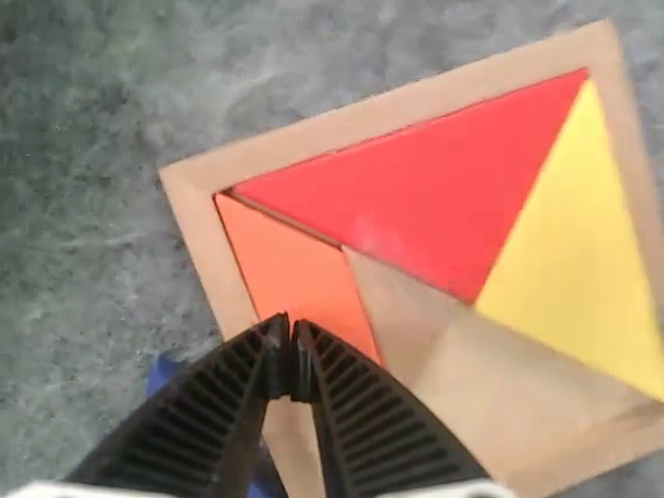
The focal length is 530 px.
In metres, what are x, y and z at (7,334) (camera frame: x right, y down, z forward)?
(-0.085, 0.023, 0.136)

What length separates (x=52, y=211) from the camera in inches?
5.26

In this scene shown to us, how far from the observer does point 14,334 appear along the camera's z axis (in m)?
0.137

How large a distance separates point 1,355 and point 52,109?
66 mm

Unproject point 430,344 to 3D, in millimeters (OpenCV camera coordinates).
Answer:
(28, 27, 152)

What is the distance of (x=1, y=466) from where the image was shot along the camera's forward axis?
14.1 cm

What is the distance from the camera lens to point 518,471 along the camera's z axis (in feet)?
0.529

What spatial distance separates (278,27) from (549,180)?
8.4cm

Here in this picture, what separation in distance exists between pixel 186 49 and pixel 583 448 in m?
0.161

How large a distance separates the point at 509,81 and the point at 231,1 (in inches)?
2.98

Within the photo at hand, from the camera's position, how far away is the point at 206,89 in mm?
135

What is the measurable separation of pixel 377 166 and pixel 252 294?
0.156 ft

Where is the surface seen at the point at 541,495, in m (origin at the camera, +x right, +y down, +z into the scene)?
(0.062, 0.073, 0.161)

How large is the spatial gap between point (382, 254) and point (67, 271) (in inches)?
3.28

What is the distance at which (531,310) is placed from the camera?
0.503 ft

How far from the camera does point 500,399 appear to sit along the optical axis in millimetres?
158

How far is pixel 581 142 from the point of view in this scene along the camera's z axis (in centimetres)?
14.8

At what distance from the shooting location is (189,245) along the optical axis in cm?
13.5
